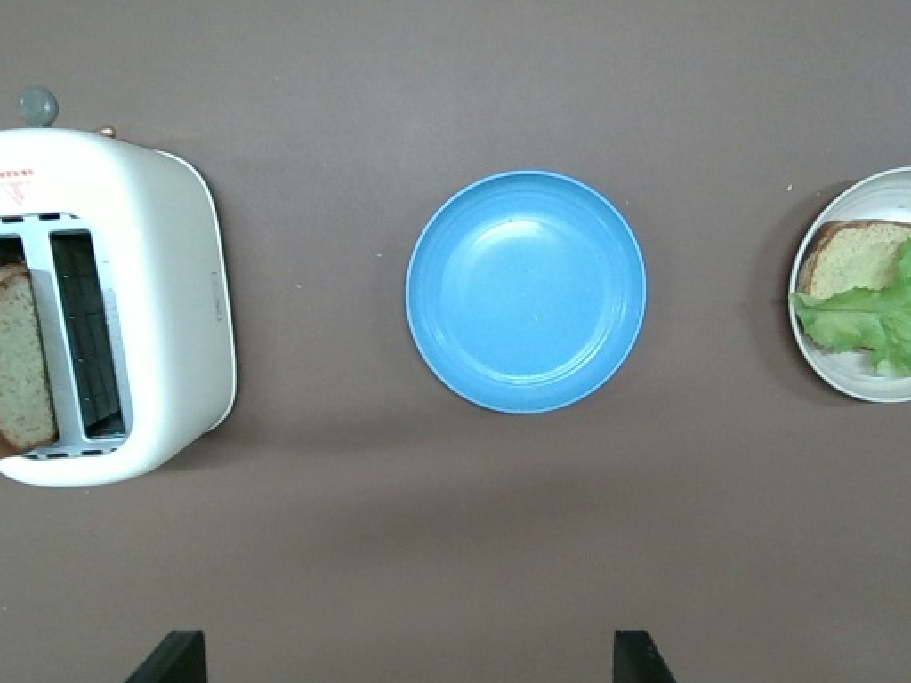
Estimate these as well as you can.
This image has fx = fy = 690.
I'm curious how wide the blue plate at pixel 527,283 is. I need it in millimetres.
~198 millimetres.
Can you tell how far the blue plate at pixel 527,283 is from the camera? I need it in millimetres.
~582 millimetres.
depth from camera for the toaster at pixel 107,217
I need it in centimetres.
~41.1 centimetres.
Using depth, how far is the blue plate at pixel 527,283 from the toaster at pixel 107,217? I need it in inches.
~12.6 inches.
